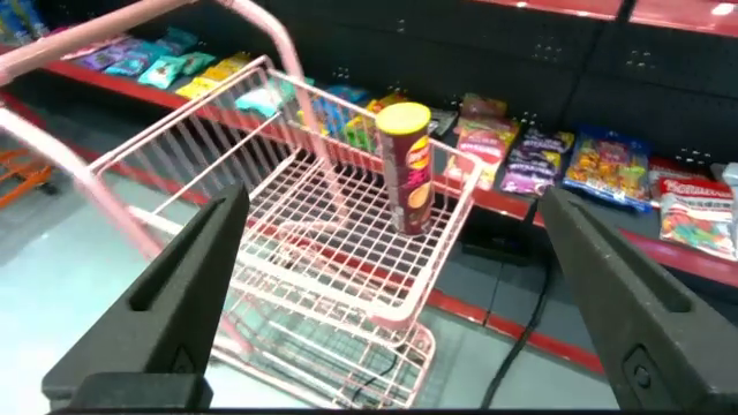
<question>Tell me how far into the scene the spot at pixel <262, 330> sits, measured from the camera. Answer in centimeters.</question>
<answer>111.1 cm</answer>
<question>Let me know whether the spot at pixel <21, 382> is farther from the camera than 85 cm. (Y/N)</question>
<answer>Y</answer>
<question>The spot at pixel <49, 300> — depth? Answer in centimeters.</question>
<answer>125.7 cm</answer>
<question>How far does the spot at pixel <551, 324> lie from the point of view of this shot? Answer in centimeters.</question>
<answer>102.4 cm</answer>
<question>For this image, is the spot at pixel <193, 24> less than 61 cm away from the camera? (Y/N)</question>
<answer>N</answer>
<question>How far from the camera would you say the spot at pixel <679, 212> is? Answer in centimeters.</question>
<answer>72.8 cm</answer>
